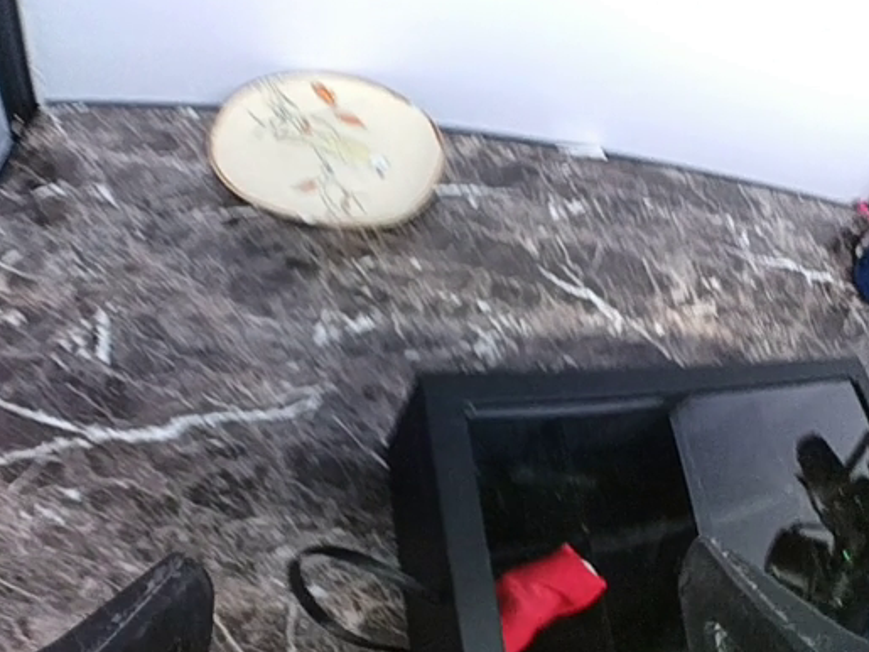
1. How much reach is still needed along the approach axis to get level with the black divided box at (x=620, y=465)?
Approximately 185 millimeters
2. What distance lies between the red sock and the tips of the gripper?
Approximately 202 millimeters
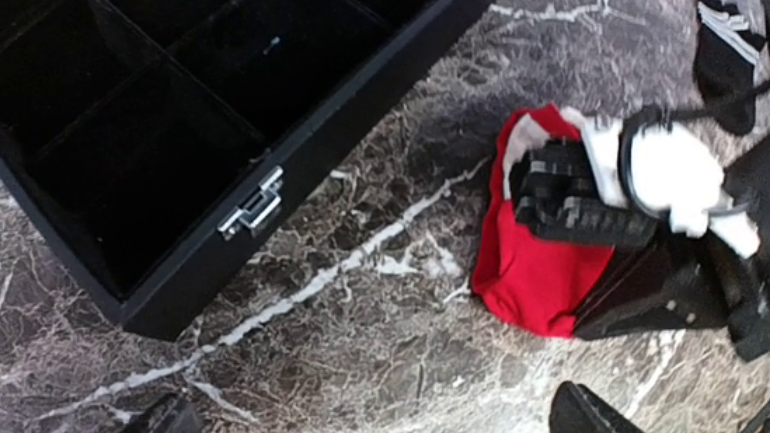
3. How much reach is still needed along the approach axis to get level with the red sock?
Approximately 119 millimeters
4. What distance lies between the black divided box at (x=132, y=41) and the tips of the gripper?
Approximately 207 millimeters
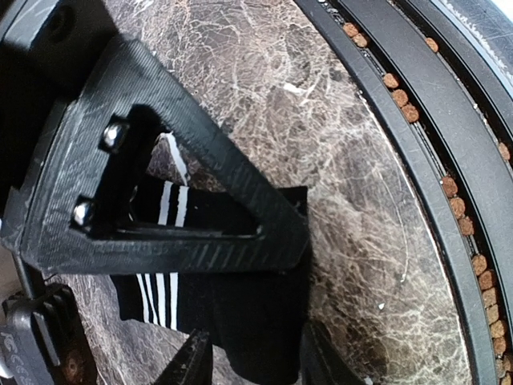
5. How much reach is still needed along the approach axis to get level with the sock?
Approximately 17 millimeters
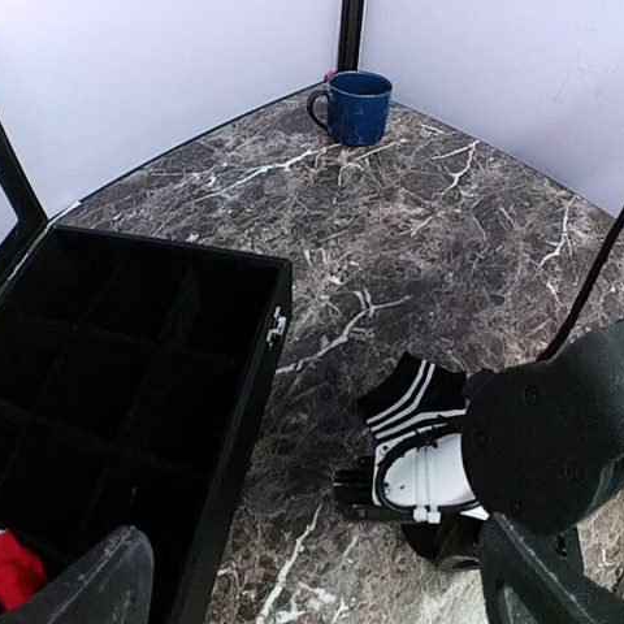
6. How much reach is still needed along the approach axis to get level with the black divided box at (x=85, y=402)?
Approximately 203 millimeters
